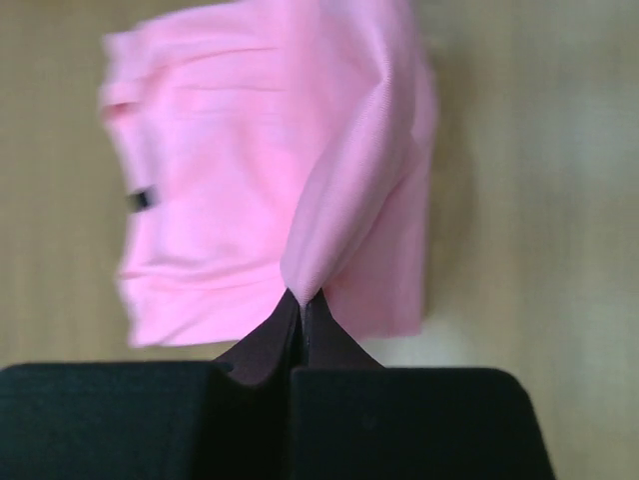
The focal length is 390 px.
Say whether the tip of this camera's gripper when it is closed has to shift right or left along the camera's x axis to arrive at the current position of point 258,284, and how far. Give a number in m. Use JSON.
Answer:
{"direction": "left", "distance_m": 0.041}

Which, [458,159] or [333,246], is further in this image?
[458,159]

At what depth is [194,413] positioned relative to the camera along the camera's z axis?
1.29 inches

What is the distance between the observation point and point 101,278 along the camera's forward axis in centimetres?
35.6

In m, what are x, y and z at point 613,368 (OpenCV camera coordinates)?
(0.161, 0.068, 0.213)

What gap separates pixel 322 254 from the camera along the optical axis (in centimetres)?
13.5

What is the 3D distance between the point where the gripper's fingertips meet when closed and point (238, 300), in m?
0.157

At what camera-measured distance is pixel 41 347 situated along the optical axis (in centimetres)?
38.8

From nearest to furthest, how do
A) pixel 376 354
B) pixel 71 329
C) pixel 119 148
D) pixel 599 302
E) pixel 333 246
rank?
pixel 333 246 < pixel 599 302 < pixel 376 354 < pixel 119 148 < pixel 71 329

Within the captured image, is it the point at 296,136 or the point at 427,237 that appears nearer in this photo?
the point at 427,237

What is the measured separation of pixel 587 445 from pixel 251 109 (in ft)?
0.989

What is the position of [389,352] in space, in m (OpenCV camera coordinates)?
(0.045, 0.071, 0.259)

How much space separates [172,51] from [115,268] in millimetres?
191

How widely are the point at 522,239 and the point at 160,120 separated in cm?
28.4

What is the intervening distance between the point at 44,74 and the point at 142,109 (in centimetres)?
14.6

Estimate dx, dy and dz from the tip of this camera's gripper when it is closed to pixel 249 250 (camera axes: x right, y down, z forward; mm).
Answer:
(-47, -15, 136)

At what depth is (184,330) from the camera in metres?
0.312

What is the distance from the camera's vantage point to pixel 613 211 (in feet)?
0.697

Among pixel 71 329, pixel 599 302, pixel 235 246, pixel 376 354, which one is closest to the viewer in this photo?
pixel 599 302

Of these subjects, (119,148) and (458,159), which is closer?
(458,159)

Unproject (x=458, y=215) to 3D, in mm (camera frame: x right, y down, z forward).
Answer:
(85, -18, 242)

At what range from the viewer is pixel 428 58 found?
9.74 inches

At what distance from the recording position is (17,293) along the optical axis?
0.401 m

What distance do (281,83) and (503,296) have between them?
0.206 meters

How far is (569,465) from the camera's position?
0.727 ft

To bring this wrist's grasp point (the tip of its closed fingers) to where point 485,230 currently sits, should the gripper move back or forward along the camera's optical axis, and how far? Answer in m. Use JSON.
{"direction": "forward", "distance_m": 0.087}

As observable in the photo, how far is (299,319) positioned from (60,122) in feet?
1.272
